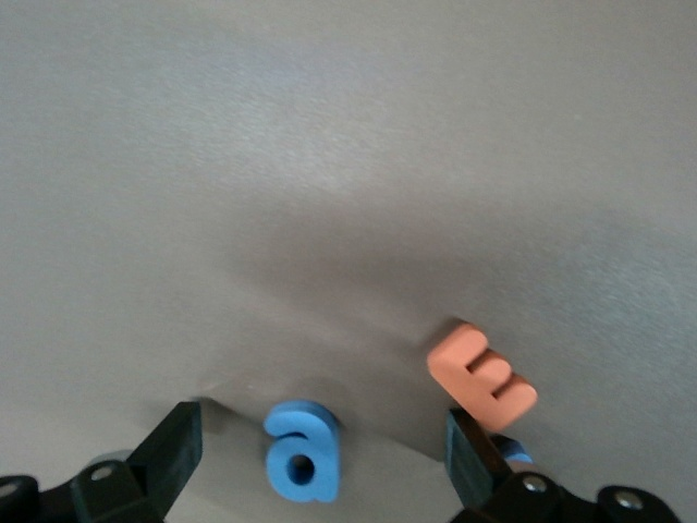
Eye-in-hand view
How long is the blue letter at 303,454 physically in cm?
about 3.6 centimetres
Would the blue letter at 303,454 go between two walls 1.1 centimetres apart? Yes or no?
no
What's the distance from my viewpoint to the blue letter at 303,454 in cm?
about 14.8 centimetres
